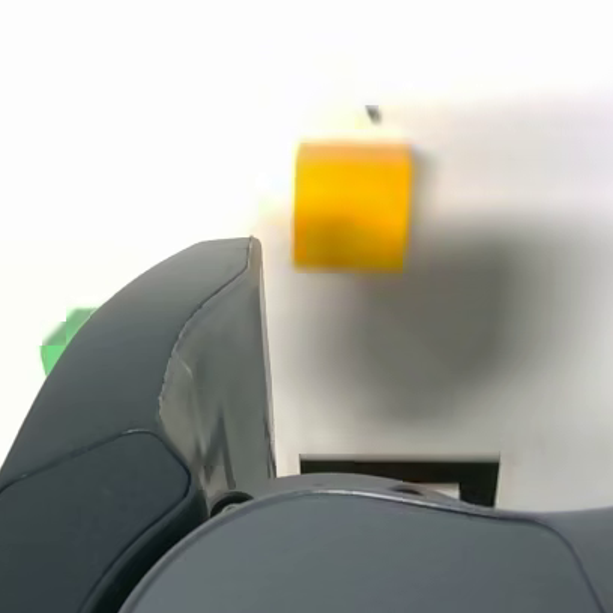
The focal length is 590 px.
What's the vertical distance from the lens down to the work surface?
about 9.5 inches
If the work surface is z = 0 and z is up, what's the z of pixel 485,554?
about 7.8 inches
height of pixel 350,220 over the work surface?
about 1.6 inches
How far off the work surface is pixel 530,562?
about 7.8 inches
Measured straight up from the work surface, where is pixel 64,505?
about 7.5 inches
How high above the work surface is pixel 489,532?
about 7.7 inches
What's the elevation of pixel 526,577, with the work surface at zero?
about 7.9 inches
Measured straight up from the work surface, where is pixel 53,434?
about 7.1 inches
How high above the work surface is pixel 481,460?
about 0.0 inches
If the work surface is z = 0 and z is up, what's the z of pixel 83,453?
about 7.2 inches
